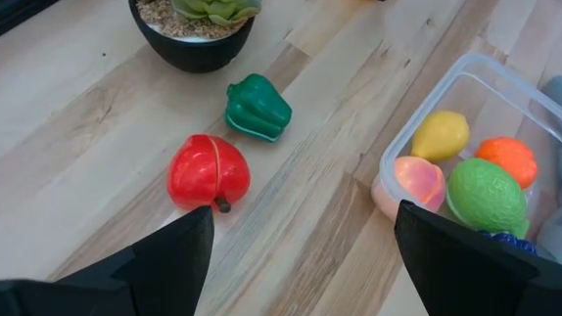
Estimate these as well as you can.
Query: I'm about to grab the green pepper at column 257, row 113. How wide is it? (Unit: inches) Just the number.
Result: 2.1
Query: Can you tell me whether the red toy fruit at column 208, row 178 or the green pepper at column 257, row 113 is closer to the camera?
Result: red toy fruit
